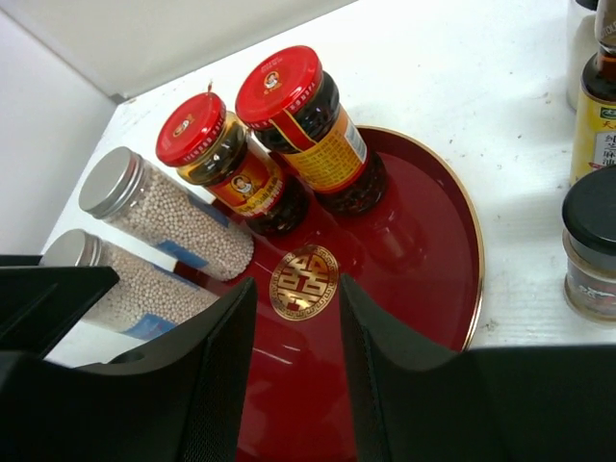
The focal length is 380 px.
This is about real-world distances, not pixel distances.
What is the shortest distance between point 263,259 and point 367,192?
12.4 centimetres

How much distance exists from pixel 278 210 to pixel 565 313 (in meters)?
0.226

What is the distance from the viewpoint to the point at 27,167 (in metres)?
0.711

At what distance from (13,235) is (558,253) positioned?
83.2 cm

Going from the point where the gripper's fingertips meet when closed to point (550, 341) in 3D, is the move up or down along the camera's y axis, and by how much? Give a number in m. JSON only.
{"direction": "down", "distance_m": 0.044}

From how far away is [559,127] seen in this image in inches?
11.00

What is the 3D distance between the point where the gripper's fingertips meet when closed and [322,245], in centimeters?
19.1

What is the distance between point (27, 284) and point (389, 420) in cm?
23.3

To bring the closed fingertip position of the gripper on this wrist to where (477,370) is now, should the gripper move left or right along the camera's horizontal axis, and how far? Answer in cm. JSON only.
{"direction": "right", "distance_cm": 2.0}

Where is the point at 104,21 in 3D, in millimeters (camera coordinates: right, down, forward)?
(-361, -374, 657)

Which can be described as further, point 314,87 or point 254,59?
point 254,59

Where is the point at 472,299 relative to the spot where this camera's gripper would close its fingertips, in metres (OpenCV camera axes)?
(0.109, 0.023, 0.092)

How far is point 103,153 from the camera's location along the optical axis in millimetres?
718

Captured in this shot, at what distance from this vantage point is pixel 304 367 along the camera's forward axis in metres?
0.296

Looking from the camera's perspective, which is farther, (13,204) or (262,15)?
(13,204)

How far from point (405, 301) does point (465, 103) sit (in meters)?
0.188

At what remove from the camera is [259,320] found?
338 mm

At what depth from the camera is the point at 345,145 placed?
0.897 feet

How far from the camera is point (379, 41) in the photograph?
17.18 inches

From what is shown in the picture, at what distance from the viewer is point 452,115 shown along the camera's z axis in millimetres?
336

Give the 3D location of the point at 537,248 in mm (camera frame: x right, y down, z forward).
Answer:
(152, 10, 250)

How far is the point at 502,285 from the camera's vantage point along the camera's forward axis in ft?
0.822

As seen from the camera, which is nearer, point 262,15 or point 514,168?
point 514,168

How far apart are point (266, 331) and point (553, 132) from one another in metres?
0.277

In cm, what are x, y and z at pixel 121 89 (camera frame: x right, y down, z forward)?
(-40.8, -31.6, 81.4)

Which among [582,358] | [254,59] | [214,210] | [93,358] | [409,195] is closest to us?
[582,358]

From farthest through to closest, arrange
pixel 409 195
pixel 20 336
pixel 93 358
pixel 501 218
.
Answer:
pixel 93 358 → pixel 409 195 → pixel 501 218 → pixel 20 336
